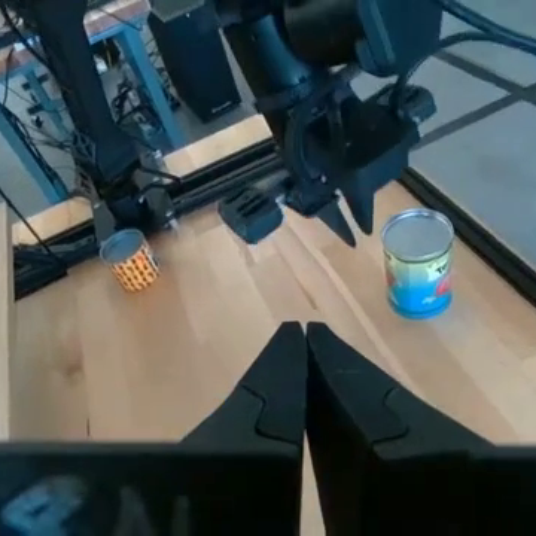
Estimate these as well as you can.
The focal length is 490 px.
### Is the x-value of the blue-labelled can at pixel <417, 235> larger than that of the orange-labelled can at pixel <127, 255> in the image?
Yes

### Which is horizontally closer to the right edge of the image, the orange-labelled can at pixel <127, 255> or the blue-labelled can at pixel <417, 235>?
The blue-labelled can

